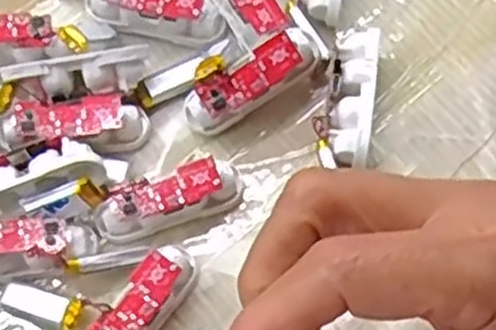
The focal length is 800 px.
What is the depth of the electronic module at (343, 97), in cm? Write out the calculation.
Edges: (351, 29), (336, 168)
Actual span ≈ 6.0 cm
Span in pixels = √((351 − 336)² + (168 − 29)²) = 140 px
Distance = focal length × actual span / span in pixels = 800 × 6.0 / 140 = 34.3 cm
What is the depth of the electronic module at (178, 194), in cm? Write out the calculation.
Edges: (95, 227), (239, 175)
Actual span ≈ 6.3 cm
Span in pixels = √((239 − 95)² + (227 − 175)²) = 153 px
Distance = focal length × actual span / span in pixels = 800 × 6.3 / 153 = 32.9 cm
